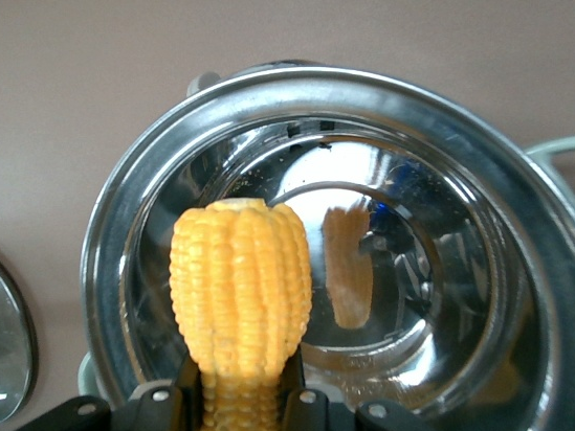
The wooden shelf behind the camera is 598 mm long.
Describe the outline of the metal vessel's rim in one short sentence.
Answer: The rim is round.
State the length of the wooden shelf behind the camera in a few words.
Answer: 598 mm
Is the spot at pixel <272, 48> nearer the camera than the spot at pixel <156, 338> is? Return a boolean.
Answer: false
The corn at <241, 281> and the spot at pixel <277, 0>: distance? Round it.
Answer: 9 in
In this photo, does the corn at <241, 281> lie less than 8 in from the point the shot was taken from? Return a boolean.
Answer: true
Depth to the spot at pixel <277, 0>, please. Round it.
Answer: 11 in
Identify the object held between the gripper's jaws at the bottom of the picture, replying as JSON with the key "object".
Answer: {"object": "corn"}
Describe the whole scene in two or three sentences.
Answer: A black gripper holds a yellow ear of corn over a shiny metal pot. The pot has pale handles and sits on a plain brownish surface. Part of another round, shiny object is visible at the left edge.
